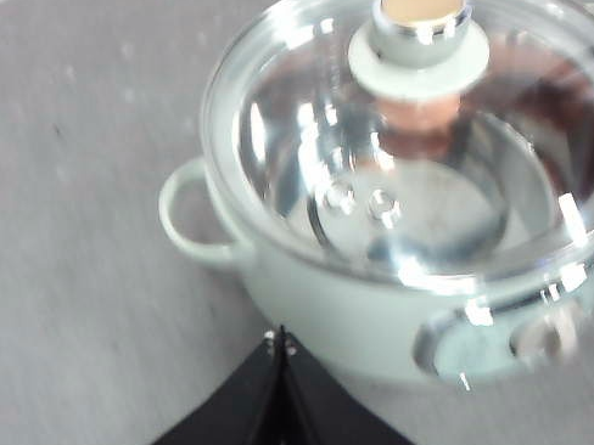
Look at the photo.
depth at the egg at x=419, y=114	29.9 cm.
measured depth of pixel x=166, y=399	37.5 cm.
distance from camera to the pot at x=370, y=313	28.1 cm.
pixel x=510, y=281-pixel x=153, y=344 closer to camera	Pixel x=510, y=281.
